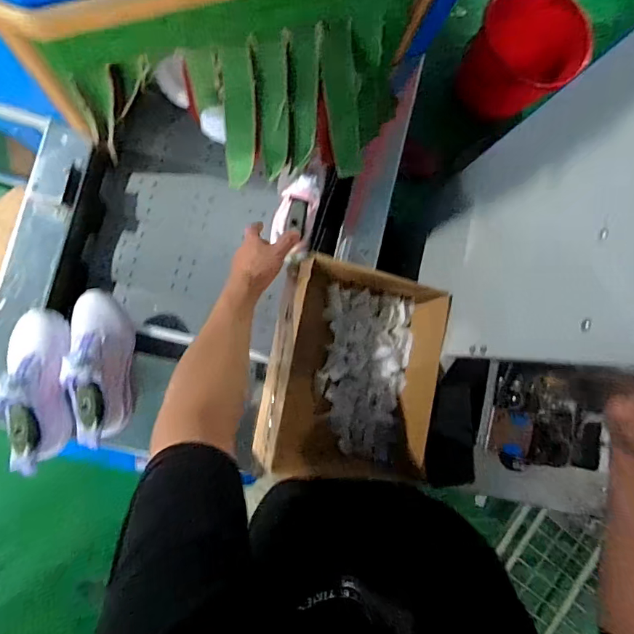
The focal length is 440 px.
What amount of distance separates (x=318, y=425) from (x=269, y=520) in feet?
0.625

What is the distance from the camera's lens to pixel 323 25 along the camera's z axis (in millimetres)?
618

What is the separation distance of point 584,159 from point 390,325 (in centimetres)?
38.5

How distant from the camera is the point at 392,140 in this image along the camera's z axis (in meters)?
0.818

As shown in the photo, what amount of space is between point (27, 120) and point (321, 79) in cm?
57.3

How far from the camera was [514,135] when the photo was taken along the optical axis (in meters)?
0.638

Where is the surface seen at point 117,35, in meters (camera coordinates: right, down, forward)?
(-0.247, -0.349, 0.549)

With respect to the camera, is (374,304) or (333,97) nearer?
(333,97)

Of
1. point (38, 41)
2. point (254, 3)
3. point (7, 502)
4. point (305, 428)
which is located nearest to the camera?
point (38, 41)

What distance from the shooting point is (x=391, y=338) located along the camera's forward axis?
77.9 cm

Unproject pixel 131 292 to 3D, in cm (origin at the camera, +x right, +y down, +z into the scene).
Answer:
(-33.6, -4.4, 80.0)

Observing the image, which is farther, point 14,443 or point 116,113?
point 116,113

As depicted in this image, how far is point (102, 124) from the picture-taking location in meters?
0.708

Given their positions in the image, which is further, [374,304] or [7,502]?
[7,502]

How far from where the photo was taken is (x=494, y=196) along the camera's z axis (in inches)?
26.09

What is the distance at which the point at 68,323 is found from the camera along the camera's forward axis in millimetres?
694

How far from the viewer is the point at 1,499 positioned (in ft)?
4.410

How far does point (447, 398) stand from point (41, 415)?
66.0 cm

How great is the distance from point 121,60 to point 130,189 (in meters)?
0.251

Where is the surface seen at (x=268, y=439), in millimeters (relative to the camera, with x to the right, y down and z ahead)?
(-70, 178, 642)

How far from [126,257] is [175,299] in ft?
0.382

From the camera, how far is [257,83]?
65.8cm

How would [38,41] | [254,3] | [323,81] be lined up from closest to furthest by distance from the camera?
[38,41]
[254,3]
[323,81]
